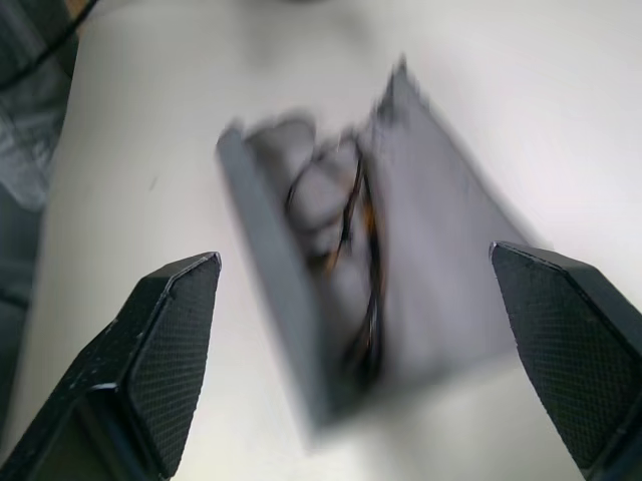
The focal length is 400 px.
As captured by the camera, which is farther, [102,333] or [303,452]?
[303,452]

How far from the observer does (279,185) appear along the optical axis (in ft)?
0.731

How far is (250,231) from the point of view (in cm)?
19.9

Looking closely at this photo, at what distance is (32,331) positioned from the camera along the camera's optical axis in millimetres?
189

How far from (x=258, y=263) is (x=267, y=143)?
0.087 metres

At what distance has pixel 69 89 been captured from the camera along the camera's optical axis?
29.4cm

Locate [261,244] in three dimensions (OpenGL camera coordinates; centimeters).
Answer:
(-2.7, -0.2, -19.1)

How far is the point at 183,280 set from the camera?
7.7cm

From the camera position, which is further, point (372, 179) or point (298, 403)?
point (372, 179)

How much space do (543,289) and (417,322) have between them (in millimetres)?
104

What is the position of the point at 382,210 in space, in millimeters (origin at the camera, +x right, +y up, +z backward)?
(35, 16, -211)

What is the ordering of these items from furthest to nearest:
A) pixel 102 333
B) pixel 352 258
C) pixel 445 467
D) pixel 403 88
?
pixel 403 88
pixel 352 258
pixel 445 467
pixel 102 333

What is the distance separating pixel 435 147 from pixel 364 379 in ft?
0.453

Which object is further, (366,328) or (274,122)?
(274,122)

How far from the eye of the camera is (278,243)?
18.2 centimetres

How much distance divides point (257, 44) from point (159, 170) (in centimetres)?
13.7

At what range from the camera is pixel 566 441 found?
73 mm

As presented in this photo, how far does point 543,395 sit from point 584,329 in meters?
0.021

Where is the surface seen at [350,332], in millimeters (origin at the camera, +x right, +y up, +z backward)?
(15, -41, -179)

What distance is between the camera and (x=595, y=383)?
0.065 meters

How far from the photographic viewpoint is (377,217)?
0.688 ft

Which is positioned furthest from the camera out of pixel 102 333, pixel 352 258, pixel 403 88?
pixel 403 88

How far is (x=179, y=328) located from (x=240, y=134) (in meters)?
0.171
